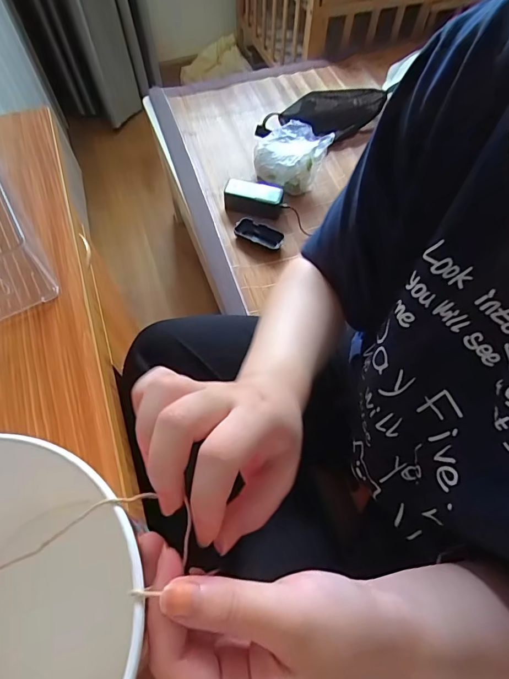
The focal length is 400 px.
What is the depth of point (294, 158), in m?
0.885
